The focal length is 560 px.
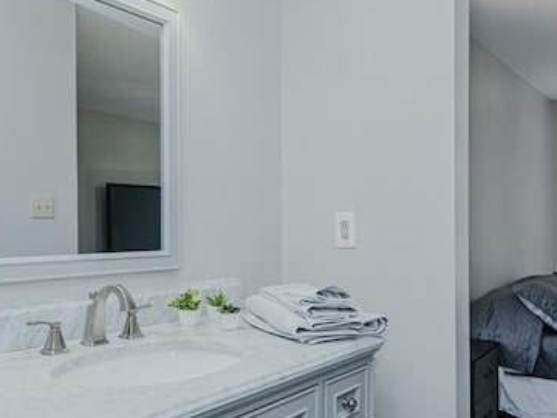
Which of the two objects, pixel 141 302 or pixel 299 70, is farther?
pixel 299 70

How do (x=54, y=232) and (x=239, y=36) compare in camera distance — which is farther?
(x=239, y=36)

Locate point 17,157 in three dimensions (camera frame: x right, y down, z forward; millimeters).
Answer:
(-596, -118, 1320)

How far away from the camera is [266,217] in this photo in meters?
2.00

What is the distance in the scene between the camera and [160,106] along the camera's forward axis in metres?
1.63

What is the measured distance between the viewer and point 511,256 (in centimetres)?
432

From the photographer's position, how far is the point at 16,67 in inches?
52.6

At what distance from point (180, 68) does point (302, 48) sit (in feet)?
1.80

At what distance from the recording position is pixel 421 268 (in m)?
1.75

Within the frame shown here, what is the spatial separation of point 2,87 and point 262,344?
83 cm

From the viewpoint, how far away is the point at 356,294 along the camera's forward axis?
6.17 ft

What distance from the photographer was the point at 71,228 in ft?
4.67

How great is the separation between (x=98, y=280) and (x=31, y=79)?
52 centimetres

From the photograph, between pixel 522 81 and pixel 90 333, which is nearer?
pixel 90 333

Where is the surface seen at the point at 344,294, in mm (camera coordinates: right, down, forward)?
(181, 236, 1524)

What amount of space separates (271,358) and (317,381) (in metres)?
0.12

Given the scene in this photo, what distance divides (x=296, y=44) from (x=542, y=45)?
2610mm

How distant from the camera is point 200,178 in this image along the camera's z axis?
68.8 inches

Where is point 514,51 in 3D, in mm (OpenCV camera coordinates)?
(1711, -1136, 4048)

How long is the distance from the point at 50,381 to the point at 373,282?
1.10 metres

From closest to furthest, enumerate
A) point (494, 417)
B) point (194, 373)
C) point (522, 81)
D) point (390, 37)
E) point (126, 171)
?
point (194, 373) → point (126, 171) → point (390, 37) → point (494, 417) → point (522, 81)

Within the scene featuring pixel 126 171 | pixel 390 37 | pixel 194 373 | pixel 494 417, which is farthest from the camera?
pixel 494 417

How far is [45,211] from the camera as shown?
1.37 metres
